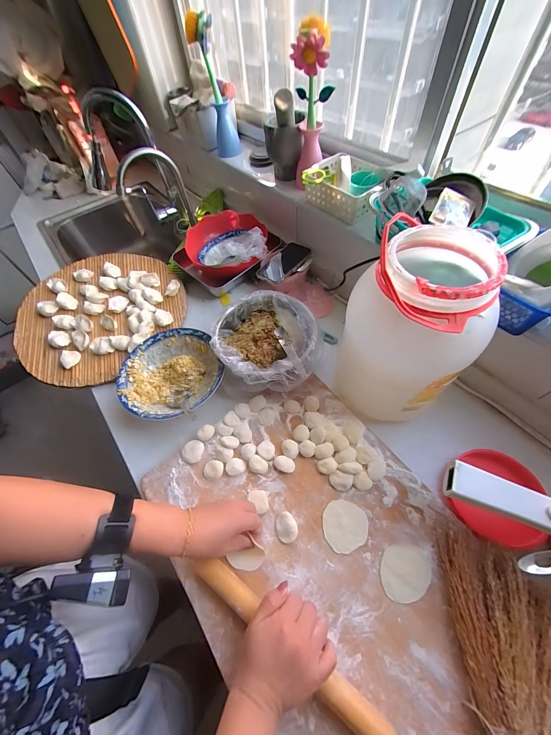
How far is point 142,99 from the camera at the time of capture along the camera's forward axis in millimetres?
876

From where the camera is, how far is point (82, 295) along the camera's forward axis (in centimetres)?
70.7

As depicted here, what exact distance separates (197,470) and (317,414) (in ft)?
0.754

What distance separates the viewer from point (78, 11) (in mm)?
778

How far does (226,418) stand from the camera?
50.2 centimetres

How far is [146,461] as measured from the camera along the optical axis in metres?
0.506

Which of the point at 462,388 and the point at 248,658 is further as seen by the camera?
the point at 462,388

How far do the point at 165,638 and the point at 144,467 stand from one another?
2.429 ft

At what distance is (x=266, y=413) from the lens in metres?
0.507

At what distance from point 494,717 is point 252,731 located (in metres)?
0.251

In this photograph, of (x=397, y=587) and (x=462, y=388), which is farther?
(x=462, y=388)

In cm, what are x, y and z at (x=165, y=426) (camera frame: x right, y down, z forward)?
(-21.8, 11.8, 55.1)

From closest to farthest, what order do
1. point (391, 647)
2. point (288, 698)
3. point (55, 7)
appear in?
point (288, 698), point (391, 647), point (55, 7)

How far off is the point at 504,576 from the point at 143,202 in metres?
1.448

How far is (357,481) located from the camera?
0.436 meters

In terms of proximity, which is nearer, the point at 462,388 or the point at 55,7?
the point at 462,388

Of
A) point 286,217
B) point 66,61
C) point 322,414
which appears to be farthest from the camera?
point 66,61

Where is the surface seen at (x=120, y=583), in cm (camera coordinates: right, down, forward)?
(-16.1, 22.4, 28.7)

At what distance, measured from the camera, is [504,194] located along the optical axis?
19.00 inches

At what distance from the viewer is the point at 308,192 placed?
62.3 cm

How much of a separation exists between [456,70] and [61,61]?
129.5 centimetres

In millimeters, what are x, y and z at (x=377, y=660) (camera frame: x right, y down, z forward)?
(124, 354, 334)

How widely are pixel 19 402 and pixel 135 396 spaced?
170.4 cm
